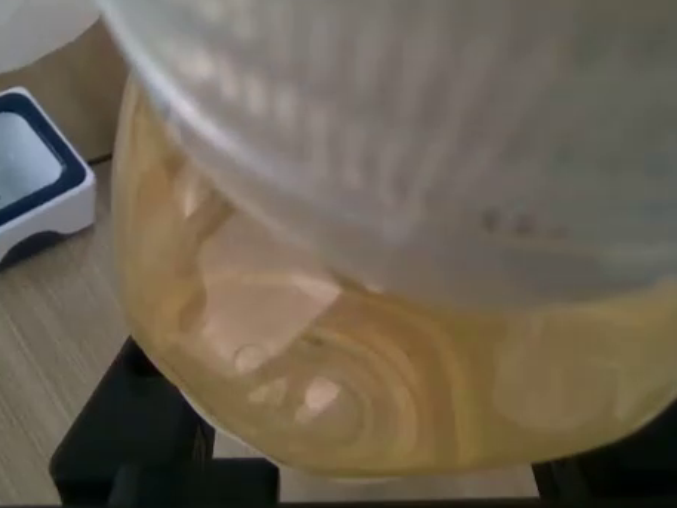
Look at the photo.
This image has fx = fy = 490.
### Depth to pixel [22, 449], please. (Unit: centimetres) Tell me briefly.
Looks like 29.7 cm.

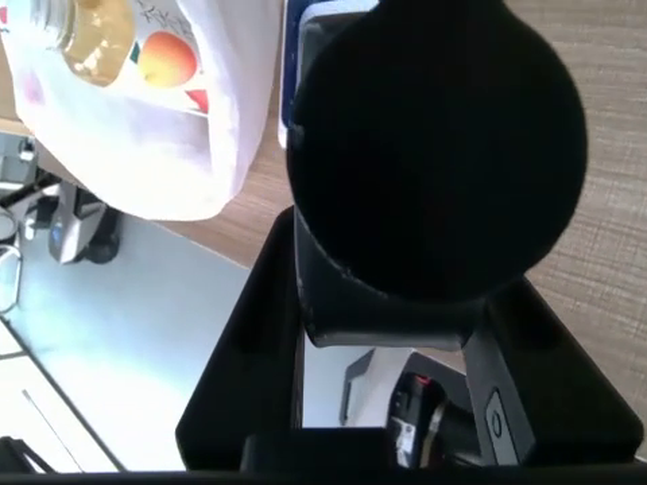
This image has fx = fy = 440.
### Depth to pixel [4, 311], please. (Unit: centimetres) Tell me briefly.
Looks like 278.2 cm.

